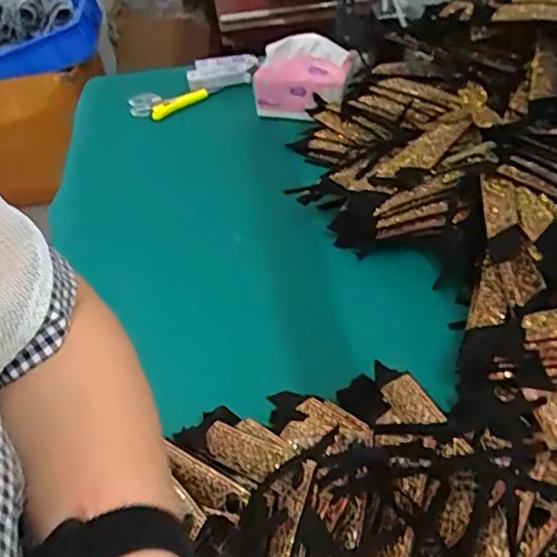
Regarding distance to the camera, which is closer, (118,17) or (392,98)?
(392,98)

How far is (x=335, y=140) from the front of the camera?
83.1 centimetres

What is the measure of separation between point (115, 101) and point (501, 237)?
700mm

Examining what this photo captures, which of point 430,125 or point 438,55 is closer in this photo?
point 430,125

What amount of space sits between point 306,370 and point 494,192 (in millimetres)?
272

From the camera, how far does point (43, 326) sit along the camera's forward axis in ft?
0.90

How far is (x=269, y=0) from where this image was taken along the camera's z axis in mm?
1337

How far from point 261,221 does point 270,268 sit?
0.08 metres

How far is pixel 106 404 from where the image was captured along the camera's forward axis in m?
0.28

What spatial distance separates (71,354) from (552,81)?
2.180ft

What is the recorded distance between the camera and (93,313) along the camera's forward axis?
0.32m

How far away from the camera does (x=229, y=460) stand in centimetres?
46.1

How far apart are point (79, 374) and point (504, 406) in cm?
38.7

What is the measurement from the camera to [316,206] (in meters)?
0.74

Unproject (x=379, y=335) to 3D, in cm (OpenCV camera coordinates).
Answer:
(10.9, 6.1, 62.7)

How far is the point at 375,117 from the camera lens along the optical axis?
0.78 meters

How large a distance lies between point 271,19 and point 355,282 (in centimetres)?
78.2

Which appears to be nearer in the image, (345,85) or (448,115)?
(448,115)

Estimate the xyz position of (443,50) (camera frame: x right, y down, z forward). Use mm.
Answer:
(228, -315, 802)

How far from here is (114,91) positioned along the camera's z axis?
3.286ft

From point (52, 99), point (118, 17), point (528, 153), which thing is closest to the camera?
point (528, 153)

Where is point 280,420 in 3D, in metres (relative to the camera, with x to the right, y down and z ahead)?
(0.002, 0.130, 0.533)

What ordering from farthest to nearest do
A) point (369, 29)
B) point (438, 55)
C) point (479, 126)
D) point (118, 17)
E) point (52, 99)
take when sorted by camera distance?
point (118, 17) → point (52, 99) → point (369, 29) → point (438, 55) → point (479, 126)
